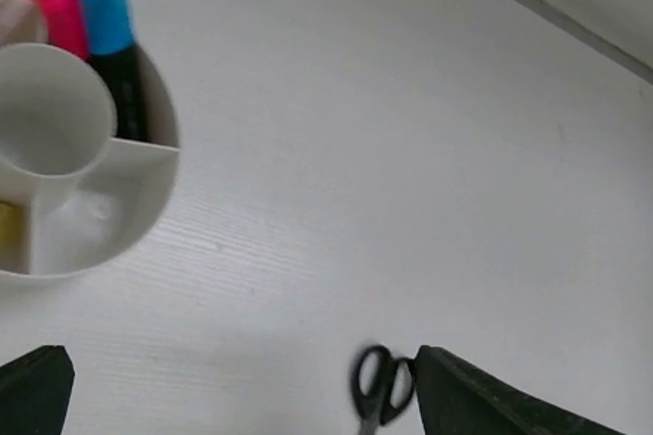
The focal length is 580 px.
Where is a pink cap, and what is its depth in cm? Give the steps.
Pixel: (62, 15)
Edges: (46, 25), (83, 19)
Apparent size = sqrt((83 - 46)**2 + (25 - 19)**2) = 37 px
Actual size ~ 1.8 cm
Depth = focal length * actual size / apparent size = 580 * 1.8 / 37 = 28.2 cm
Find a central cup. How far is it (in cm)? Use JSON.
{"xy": [43, 113], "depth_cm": 28.3}
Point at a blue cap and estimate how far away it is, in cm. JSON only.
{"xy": [106, 15], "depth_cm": 27.8}
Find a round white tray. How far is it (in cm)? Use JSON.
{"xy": [144, 177], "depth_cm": 33.2}
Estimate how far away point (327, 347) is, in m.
0.465
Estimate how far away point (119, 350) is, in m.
0.386
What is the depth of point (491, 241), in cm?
56.4
